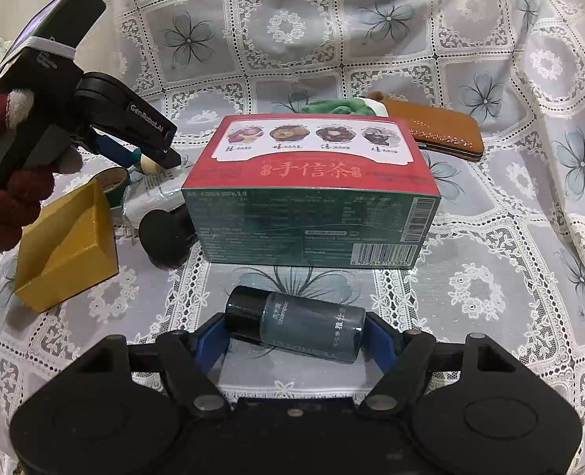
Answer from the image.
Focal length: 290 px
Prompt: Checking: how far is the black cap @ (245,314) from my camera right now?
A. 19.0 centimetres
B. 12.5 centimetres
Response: B. 12.5 centimetres

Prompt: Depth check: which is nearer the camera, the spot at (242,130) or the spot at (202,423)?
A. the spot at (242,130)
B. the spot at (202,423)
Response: B. the spot at (202,423)

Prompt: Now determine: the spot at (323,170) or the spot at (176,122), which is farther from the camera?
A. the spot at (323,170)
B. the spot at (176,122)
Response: B. the spot at (176,122)

